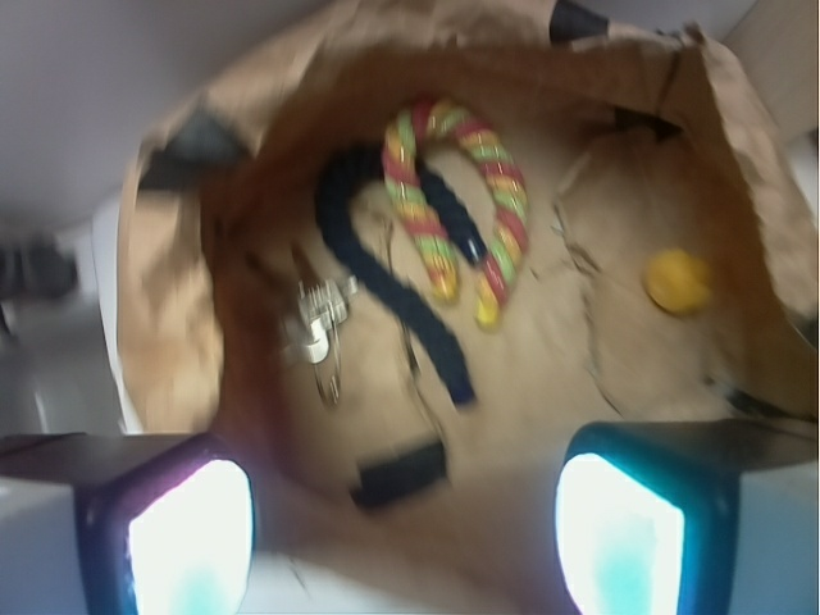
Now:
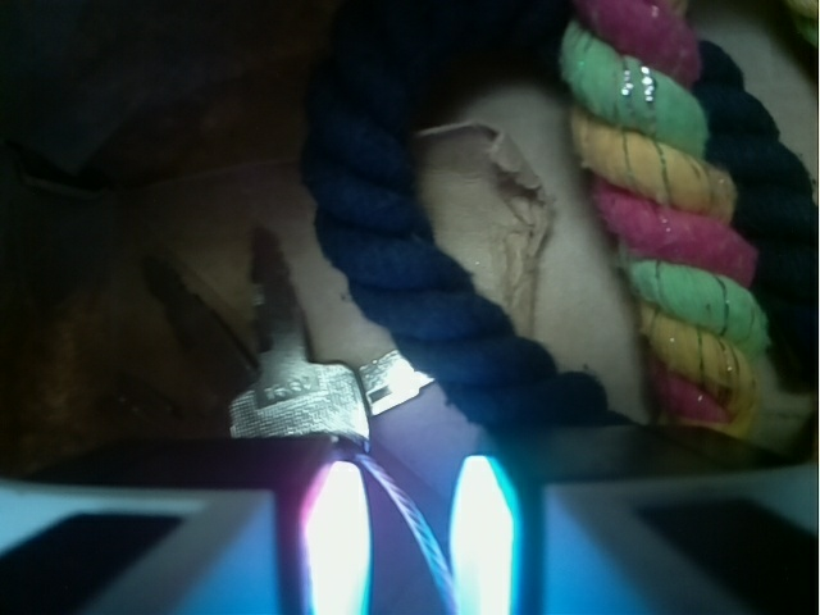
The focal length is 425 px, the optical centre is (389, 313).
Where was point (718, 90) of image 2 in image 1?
[432, 183]
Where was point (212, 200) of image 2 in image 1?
[271, 232]
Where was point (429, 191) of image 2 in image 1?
[352, 221]
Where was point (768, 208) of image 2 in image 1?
[448, 215]
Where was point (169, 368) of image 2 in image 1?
[265, 296]
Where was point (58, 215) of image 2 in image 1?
[217, 243]
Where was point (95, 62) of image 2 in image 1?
[243, 191]
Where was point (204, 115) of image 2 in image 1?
[265, 200]
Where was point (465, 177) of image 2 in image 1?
[363, 215]
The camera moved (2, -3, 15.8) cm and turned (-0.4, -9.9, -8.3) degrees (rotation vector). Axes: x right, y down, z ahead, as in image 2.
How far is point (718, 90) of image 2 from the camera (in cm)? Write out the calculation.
Same point in image 1: (432, 183)
Lens distortion: too large to triangulate
Depth ≈ 5.9 cm
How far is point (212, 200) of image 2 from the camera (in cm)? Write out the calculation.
Same point in image 1: (271, 232)
Lens distortion: small
With the camera's turn undone = (271, 232) rotated by (0.4, 9.9, 8.3) degrees = (359, 221)
Parallax in x = 359 - 212 = 147 px
Pixels from centre = 359 - 389 = -30 px
Depth = (focal length * move right - pixels from centre * move ahead) / parallax = (425 * 2 - (-30) * 15.8) / 147 = (850 - (-474)) / 147 = 1324 / 147 = 9.0 cm
